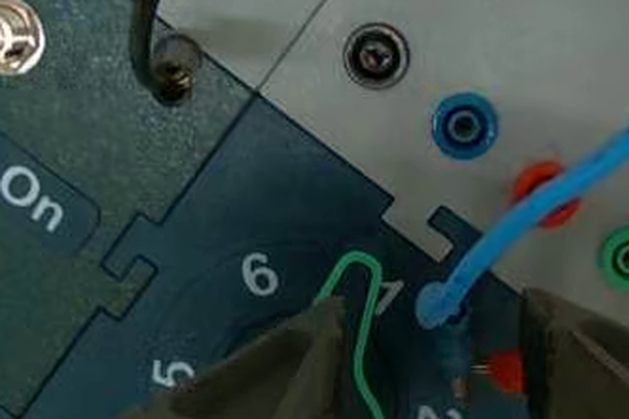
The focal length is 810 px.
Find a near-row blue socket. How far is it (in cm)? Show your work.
Position in the image: (463, 118)
Edges: (432, 126), (497, 126)
Size in pixels = 497 - 432 = 65 px
Physical size ≈ 1.3 cm
Distance from the camera = focal length · physical size / size in pixels = 810 · 1.3 / 65 = 16.2 cm
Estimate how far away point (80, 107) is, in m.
0.173
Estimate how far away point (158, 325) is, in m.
0.183
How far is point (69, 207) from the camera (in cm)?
17.8
